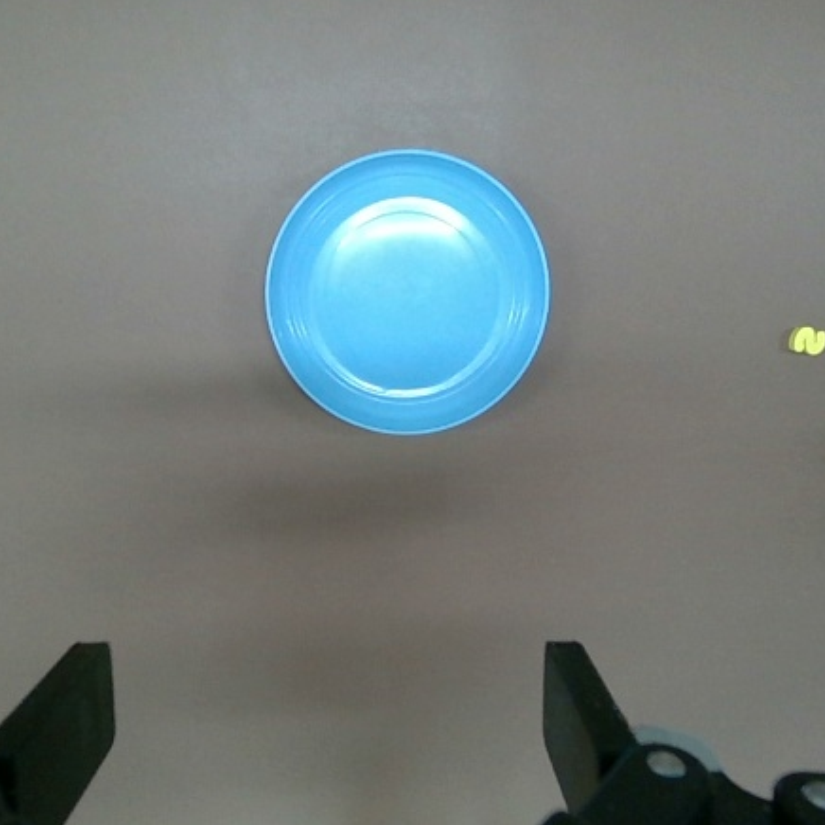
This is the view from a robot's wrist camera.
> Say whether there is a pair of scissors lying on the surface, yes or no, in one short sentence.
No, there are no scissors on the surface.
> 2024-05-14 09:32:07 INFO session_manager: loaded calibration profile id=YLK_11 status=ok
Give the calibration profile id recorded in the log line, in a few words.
YLK_11
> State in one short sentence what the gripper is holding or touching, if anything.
The gripper isn't holding or touching anything.
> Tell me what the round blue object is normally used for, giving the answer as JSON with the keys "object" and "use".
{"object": "plate", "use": "serving or holding food"}
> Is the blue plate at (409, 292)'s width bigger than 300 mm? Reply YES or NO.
NO.
